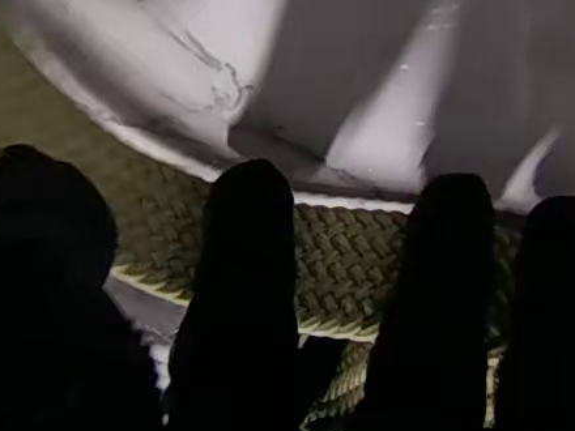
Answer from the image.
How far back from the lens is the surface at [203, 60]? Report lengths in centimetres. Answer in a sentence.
In this image, the depth of the surface at [203, 60] is roughly 14.5 cm.
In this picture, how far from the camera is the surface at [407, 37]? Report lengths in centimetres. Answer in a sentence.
As far as I can tell, the surface at [407, 37] is 12.4 cm from the camera.
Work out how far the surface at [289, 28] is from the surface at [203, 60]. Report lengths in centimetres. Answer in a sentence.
A straight line from the surface at [289, 28] to the surface at [203, 60] would be 2.3 cm long.
